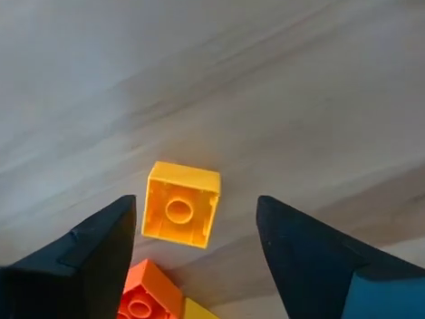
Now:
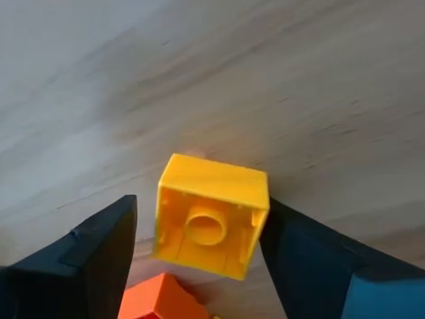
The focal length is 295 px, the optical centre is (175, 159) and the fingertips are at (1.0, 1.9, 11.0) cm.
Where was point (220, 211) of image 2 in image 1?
[189, 196]
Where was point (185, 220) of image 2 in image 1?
[165, 205]
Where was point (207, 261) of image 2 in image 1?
[181, 235]
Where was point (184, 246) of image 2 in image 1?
[164, 224]
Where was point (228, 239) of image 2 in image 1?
[195, 217]
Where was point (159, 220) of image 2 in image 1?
[148, 205]
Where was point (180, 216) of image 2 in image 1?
[162, 201]
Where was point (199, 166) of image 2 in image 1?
[174, 168]
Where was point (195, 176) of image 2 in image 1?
[172, 173]
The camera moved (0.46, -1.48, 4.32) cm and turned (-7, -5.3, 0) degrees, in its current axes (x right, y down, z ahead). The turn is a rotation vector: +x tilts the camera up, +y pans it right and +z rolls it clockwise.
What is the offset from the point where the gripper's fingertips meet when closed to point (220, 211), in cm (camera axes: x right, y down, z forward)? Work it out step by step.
Same point in image 1: (189, 196)
Lens distortion: small
With the camera's turn undone = (189, 196) rotated by (7, 5.3, 0) degrees = (216, 160)
Disparity in y = 160 − 211 = -51 px
Pixels from centre = 160 − 159 = 1 px
Depth = (focal length × move down − pixels from centre × move ahead) ÷ disparity = (295 × (-1.48) − 1 × 4.32) ÷ (-51) = (-436.6 − 4.32) ÷ (-51) = -440.92 ÷ (-51) = 8.6 cm
Right of the camera = (x − centre x) × depth ÷ focal length = (220 − 175) × 8.6 ÷ 295 = 1.3 cm
Down from the camera = (y − centre y) × depth ÷ focal length = (211 − 159) × 8.6 ÷ 295 = 1.5 cm
From the fingertips = (right, down, depth) − fingertips = (1.3, 1.5, 8.6) − (1.0, 1.9, 11.0) = (0.3, -0.4, -2.4) cm
Between the fingers? maybe
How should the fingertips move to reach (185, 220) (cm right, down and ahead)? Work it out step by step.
Same point in image 1: (165, 205)
Lens distortion: small
With the camera's turn undone = (165, 205) rotated by (7, 5.3, 0) degrees = (192, 169)
Disparity in y = 169 − 220 = -51 px
Pixels from centre = 169 − 159 = 10 px
Depth = (focal length × move down − pixels from centre × move ahead) ÷ disparity = (295 × (-1.48) − 10 × 4.32) ÷ (-51) = (-436.6 − 43.2) ÷ (-51) = -479.8 ÷ (-51) = 9.4 cm
Right of the camera = (x − centre x) × depth ÷ focal length = (185 − 175) × 9.4 ÷ 295 = 0.3 cm
Down from the camera = (y − centre y) × depth ÷ focal length = (220 − 159) × 9.4 ÷ 295 = 1.9 cm
From the fingertips = (right, down, depth) − fingertips = (0.3, 1.9, 9.4) − (1.0, 1.9, 11.0) = (-0.7, 0.0, -1.6) cm
Between the fingers? yes
